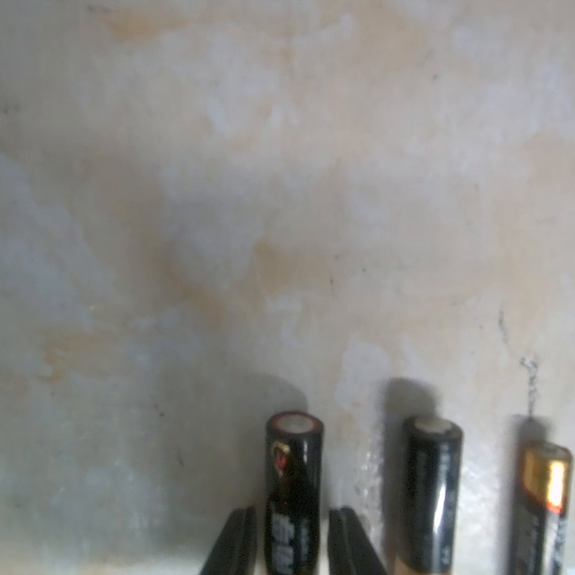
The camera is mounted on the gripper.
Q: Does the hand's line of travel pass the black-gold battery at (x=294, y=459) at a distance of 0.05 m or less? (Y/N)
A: Y
